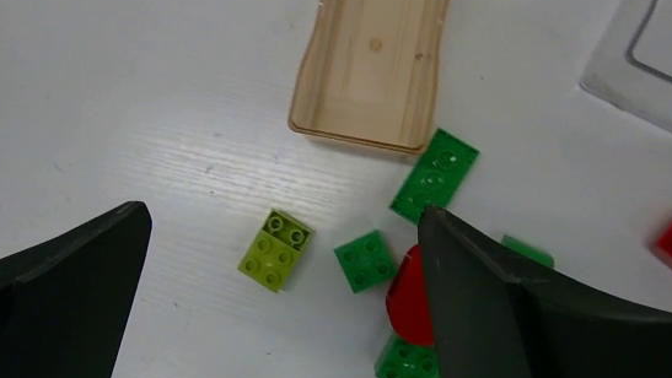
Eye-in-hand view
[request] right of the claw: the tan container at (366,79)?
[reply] yes
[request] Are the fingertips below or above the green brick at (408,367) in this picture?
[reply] above
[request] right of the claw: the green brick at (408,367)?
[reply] yes
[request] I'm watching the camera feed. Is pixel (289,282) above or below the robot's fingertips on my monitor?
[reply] below
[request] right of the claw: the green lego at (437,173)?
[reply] yes
